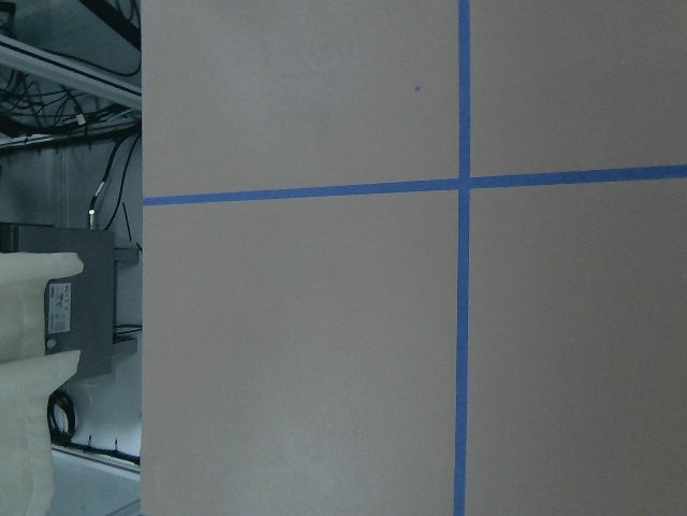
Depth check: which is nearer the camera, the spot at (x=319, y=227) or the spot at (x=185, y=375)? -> The spot at (x=319, y=227) is closer to the camera.
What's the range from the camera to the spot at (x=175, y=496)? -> Roughly 23.6 inches.
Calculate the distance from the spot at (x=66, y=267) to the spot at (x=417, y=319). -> It comes to 34.6 inches.
